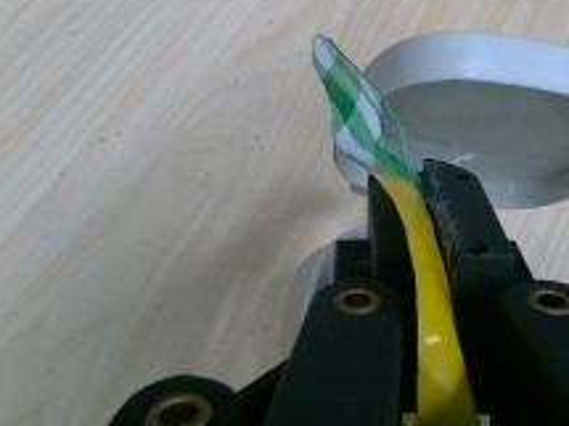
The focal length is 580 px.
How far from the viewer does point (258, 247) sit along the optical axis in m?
0.28

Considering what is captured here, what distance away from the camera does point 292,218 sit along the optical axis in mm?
280

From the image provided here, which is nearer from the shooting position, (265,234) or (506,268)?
(506,268)

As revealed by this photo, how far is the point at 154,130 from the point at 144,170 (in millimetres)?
20

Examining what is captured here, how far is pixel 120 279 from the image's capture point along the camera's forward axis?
26.7cm

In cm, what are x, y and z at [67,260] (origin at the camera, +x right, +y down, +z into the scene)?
(-9.2, 2.0, 26.6)

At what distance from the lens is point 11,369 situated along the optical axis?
10.07 inches

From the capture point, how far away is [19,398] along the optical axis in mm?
254

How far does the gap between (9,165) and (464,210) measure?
0.775ft

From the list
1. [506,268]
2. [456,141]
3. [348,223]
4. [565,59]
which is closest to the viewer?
[506,268]

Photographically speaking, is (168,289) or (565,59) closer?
(565,59)

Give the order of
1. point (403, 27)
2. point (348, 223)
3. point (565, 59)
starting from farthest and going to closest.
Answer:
point (403, 27) > point (348, 223) > point (565, 59)

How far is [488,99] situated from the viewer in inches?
5.11

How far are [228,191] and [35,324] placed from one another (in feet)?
0.32

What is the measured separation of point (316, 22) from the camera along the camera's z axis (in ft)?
0.99

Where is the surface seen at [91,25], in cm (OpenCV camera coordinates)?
(-9.3, -9.2, 28.9)

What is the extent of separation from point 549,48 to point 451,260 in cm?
5.8

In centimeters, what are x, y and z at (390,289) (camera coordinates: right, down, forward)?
(1.4, 1.0, 7.5)

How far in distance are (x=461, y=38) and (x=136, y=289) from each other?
0.20 meters

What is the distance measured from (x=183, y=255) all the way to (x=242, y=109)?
0.249ft

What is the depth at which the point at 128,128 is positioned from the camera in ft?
0.92

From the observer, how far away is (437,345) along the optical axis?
72 millimetres
